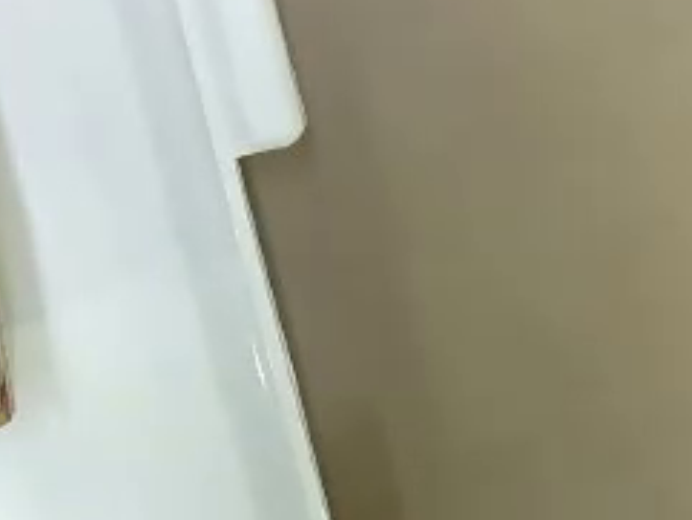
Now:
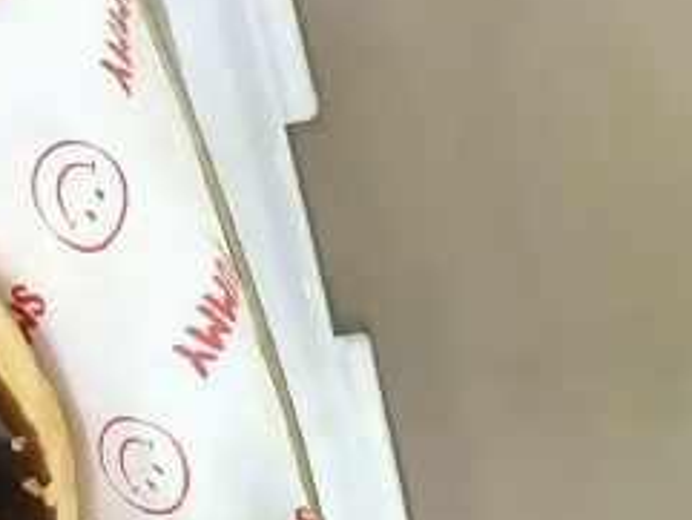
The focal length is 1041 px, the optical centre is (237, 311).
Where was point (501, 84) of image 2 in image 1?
[643, 73]
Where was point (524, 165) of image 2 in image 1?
[683, 224]
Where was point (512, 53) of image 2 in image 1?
[662, 13]
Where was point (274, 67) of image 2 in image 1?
[211, 39]
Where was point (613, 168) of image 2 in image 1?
out of view
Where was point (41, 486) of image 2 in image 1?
moved
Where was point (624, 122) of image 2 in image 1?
out of view
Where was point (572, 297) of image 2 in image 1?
out of view
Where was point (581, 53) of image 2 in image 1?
out of view
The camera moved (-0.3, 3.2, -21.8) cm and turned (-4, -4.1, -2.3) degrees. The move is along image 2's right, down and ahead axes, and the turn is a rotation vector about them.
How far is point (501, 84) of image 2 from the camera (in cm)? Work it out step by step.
Match in image 1: (643, 73)
Lens distortion: too large to triangulate
Depth ≈ 42.3 cm
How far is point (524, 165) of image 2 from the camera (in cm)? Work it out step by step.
Match in image 1: (683, 224)
Lens distortion: too large to triangulate
Depth ≈ 43.4 cm
